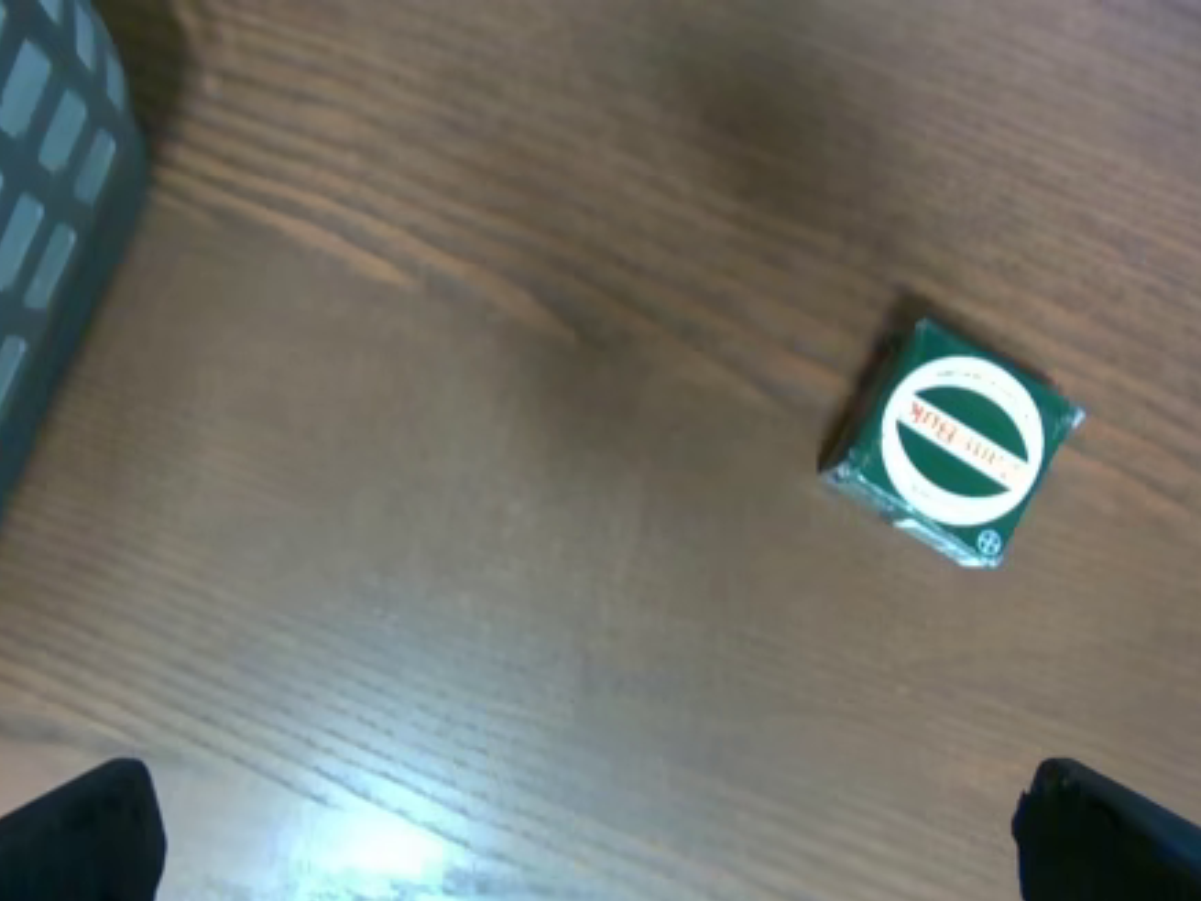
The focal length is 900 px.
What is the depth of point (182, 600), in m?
0.31
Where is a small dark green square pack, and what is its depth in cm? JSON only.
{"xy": [968, 424], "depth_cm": 29.9}
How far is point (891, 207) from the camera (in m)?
0.33
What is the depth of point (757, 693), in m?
0.32
